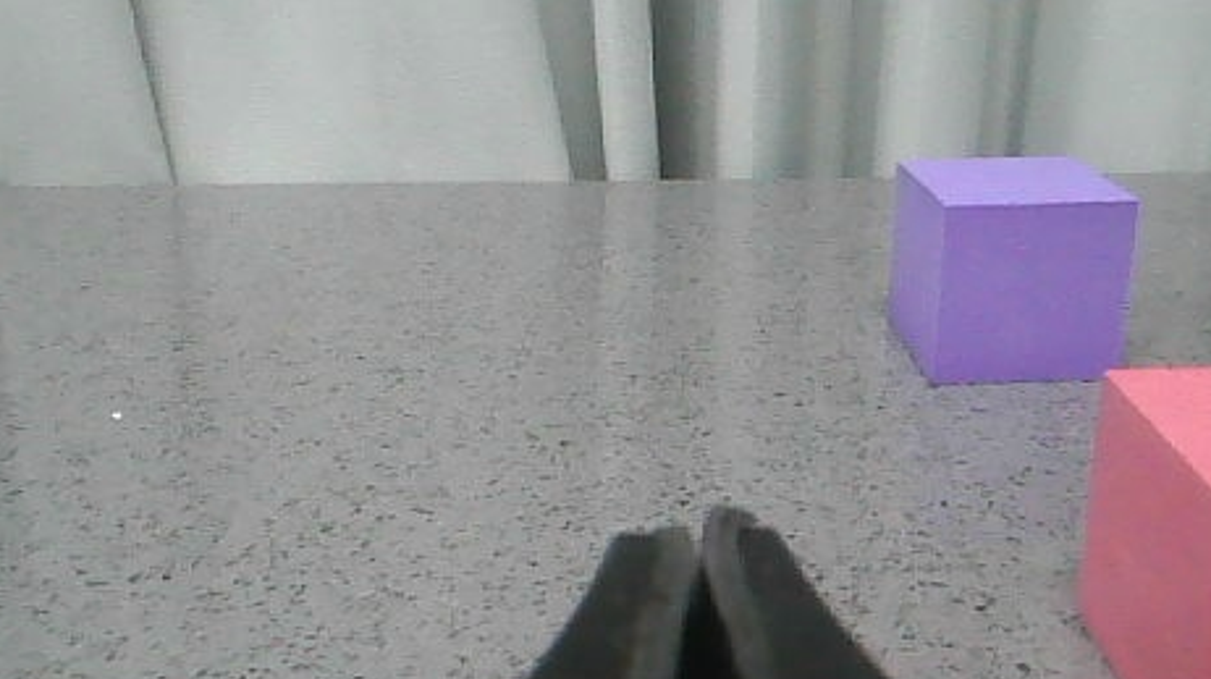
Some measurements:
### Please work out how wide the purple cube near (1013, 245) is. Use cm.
I'd say 8.0 centimeters.

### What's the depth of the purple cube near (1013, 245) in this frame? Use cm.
About 39.5 centimeters.

